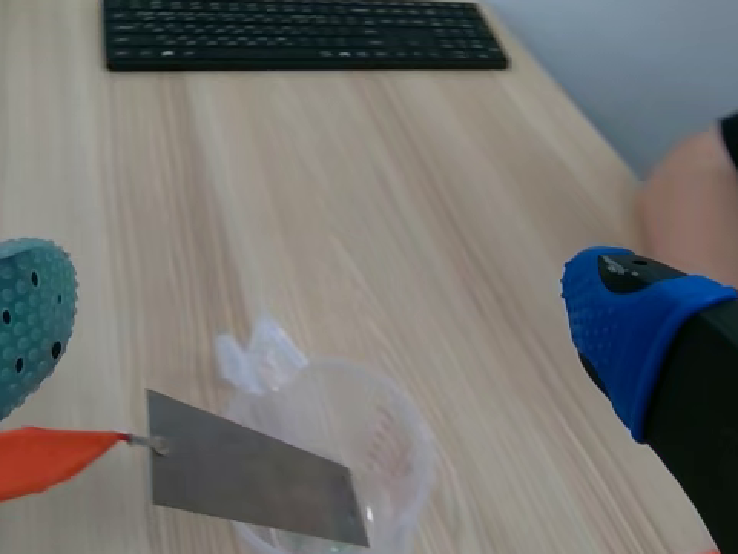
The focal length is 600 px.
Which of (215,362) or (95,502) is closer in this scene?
(95,502)

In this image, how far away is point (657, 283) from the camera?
91 mm

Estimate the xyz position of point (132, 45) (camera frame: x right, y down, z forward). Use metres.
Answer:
(-0.215, -0.210, 0.535)

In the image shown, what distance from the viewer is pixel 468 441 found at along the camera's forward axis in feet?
1.206

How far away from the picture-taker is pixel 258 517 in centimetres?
24.4

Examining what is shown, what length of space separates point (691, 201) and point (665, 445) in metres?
0.431

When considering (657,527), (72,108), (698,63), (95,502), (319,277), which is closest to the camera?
(95,502)

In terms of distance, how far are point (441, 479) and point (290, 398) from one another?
0.113m

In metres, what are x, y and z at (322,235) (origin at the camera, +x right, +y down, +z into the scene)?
(-0.034, -0.031, 0.449)

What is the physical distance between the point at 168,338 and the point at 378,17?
434 mm

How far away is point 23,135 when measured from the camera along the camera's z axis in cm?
45.7

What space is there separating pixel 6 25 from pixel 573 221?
21.28 inches

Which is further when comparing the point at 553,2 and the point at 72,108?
the point at 553,2

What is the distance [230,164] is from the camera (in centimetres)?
47.9

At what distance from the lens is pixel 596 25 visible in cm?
69.7

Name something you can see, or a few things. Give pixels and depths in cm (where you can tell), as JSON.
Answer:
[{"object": "metal sheet", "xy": [260, 487], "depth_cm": 25.7}, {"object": "table", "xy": [336, 209], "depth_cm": 47.0}, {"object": "clear cup", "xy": [395, 459]}]

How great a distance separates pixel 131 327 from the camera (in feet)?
1.224

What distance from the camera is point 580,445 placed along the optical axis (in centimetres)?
37.9
